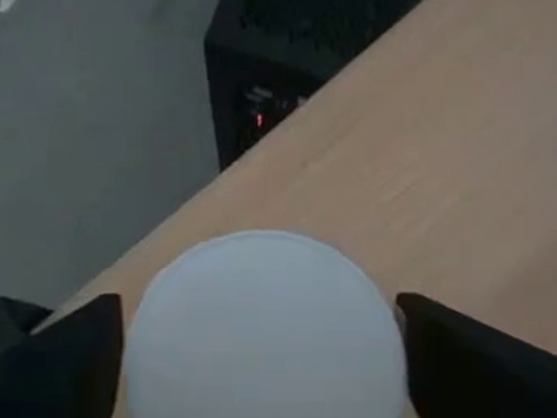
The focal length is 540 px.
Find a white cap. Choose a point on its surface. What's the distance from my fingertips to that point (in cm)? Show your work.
Where the fingertips would meet: pixel (260, 321), depth ≈ 11.0 cm
White cap: pixel (265, 363), depth ≈ 8.1 cm
Forward = object depth - fingertip depth = 8.1 - 11.0 = -2.9 cm
Right of the fingertips ≈ -0.2 cm
Down from the fingertips ≈ 0.1 cm
Total distance = √(forward² + right² + down²) = √((-2.9)² + (-0.2)² + 0.1²) = 2.9 cm
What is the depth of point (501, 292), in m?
0.14
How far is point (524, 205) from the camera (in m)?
0.15
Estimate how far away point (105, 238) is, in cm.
116.9
